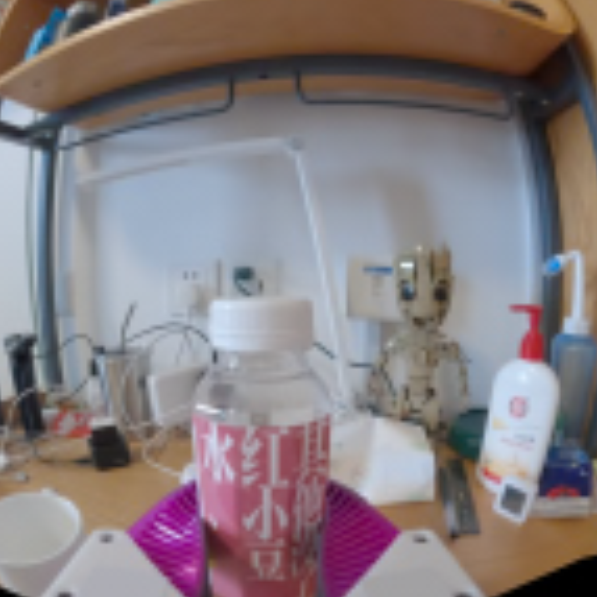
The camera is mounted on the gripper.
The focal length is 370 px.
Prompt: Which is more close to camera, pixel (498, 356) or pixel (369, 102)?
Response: pixel (369, 102)

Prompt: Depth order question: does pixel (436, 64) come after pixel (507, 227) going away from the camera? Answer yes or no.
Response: no

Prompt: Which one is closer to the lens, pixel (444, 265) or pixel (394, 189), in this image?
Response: pixel (444, 265)

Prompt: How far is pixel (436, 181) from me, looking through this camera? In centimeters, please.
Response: about 50.7 cm

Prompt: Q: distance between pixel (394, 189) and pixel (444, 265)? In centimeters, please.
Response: about 19.4 cm

